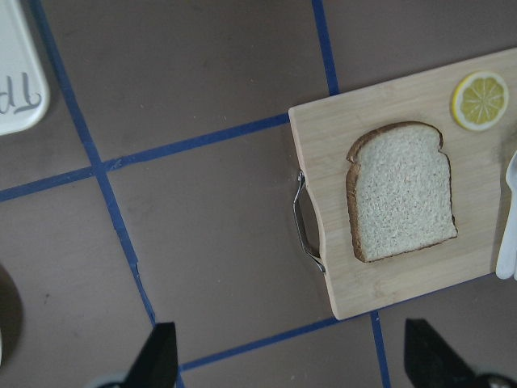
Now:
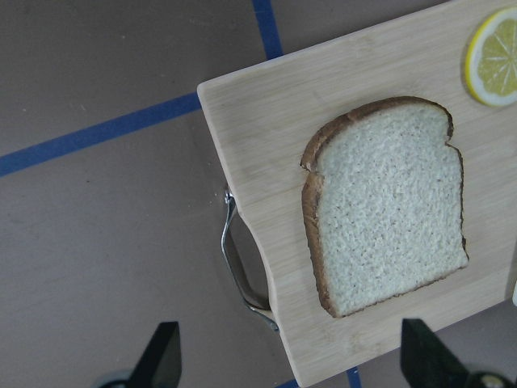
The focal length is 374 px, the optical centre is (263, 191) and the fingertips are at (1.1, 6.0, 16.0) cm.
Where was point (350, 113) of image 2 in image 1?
[378, 129]
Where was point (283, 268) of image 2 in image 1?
[331, 226]
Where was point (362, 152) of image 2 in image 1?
[385, 152]
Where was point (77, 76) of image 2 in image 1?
[224, 100]
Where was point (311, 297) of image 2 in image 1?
[348, 249]
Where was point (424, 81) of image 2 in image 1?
[425, 112]
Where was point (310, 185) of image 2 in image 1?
[351, 170]
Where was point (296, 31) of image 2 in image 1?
[348, 81]
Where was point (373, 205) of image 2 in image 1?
[391, 187]
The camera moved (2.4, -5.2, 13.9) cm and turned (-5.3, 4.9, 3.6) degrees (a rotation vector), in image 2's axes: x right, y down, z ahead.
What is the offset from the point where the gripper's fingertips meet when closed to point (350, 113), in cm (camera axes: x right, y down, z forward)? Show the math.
Same point in image 1: (378, 129)
Lens distortion: small
Corrected for the turn = (378, 129) rotated by (5.3, -4.9, -3.6) degrees = (341, 88)
Disparity in y = 88 - 113 = -25 px
Pixels from centre = 88 - 191 = -103 px
Depth = (focal length × move down - pixels from centre × move ahead) / disparity = (374 × (-5.2) - (-103) × 13.9) / (-25) = (-1944.8 - (-1431.7)) / (-25) = -513.1 / (-25) = 20.5 cm
Right of the camera = (x - centre x) × depth / focal length = (350 - 263) × 20.5 / 374 = 4.8 cm
Down from the camera = (y - centre y) × depth / focal length = (113 - 191) × 20.5 / 374 = -4.3 cm
Offset = (right, down, depth) - fingertips = (4.8, -4.3, 20.5) - (1.1, 6.0, 16.0) = (3.7, -10.3, 4.5) cm
Between the fingers? no
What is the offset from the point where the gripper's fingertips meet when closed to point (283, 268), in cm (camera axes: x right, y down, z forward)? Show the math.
Same point in image 1: (331, 226)
Lens distortion: small
Corrected for the turn = (331, 226) rotated by (5.3, -4.9, -3.6) degrees = (299, 188)
Disparity in y = 188 - 268 = -80 px
Pixels from centre = 188 - 191 = -3 px
Depth = (focal length × move down - pixels from centre × move ahead) / disparity = (374 × (-5.2) - (-3) × 13.9) / (-80) = (-1944.8 - (-41.7)) / (-80) = -1903.1 / (-80) = 23.8 cm
Right of the camera = (x - centre x) × depth / focal length = (283 - 263) × 23.8 / 374 = 1.3 cm
Down from the camera = (y - centre y) × depth / focal length = (268 - 191) × 23.8 / 374 = 4.9 cm
Offset = (right, down, depth) - fingertips = (1.3, 4.9, 23.8) - (1.1, 6.0, 16.0) = (0.2, -1.1, 7.8) cm
Between the fingers? no
